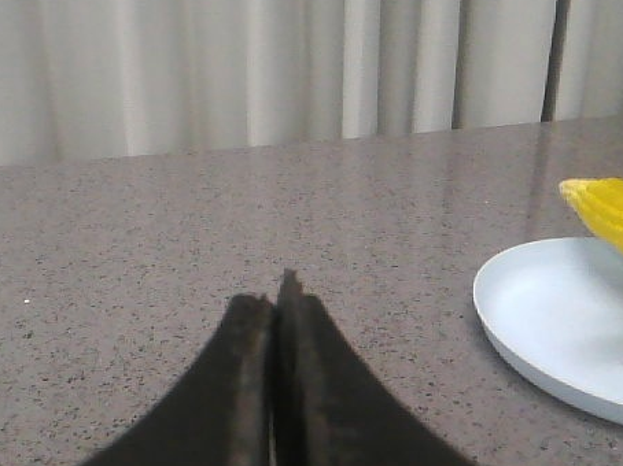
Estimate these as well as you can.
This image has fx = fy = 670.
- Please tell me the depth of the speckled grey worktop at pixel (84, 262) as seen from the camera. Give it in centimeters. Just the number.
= 50.2
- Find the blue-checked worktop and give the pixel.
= Not in this picture
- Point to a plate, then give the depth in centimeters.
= (566, 330), 42.2cm
